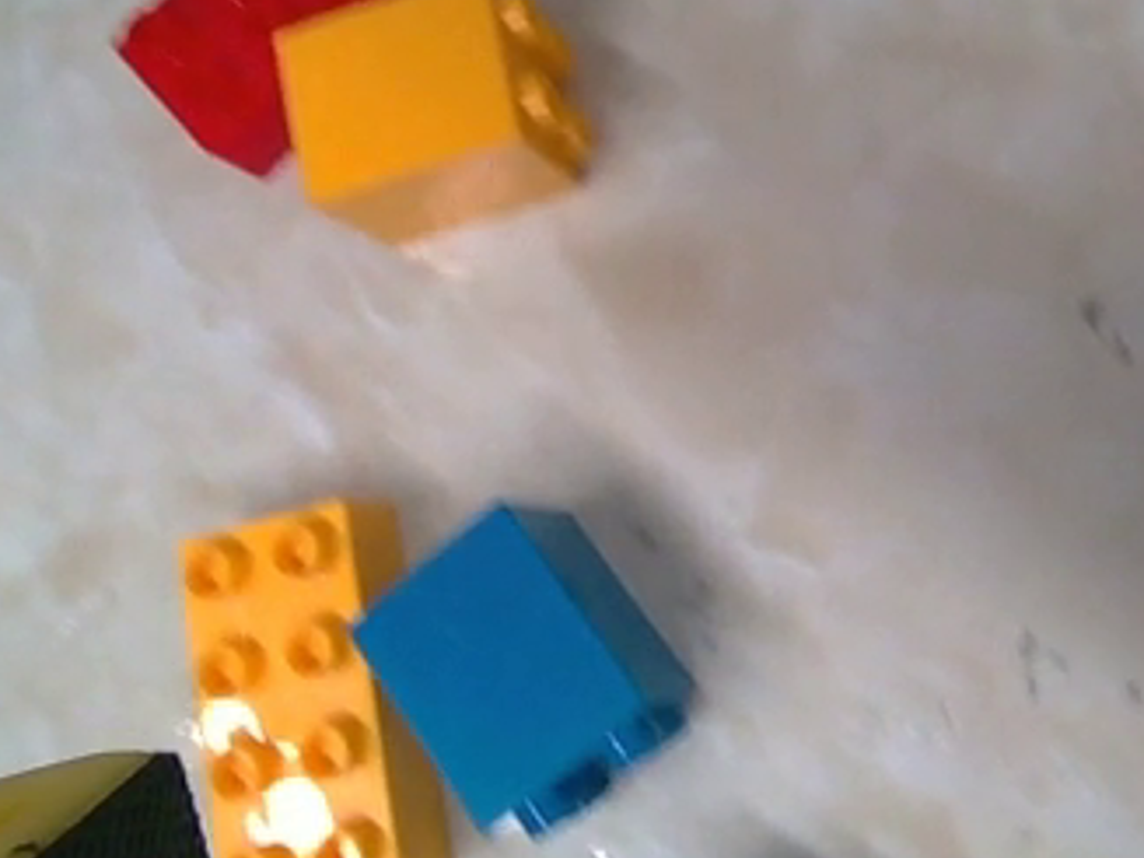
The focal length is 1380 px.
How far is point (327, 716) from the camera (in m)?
0.220
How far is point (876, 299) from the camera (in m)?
0.237
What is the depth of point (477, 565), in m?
0.208
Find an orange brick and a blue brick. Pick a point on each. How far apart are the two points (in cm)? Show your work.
Orange brick: pixel (327, 803), depth ≈ 21.8 cm
Blue brick: pixel (512, 653), depth ≈ 20.5 cm
Gap in the image plane ≈ 4.2 cm
Depth gap = 21.8 − 20.5 = 1.3 cm
Distance = √(gap in the image plane² + depth gap²) = √(4.2² + 1.3²) = 4.4 cm
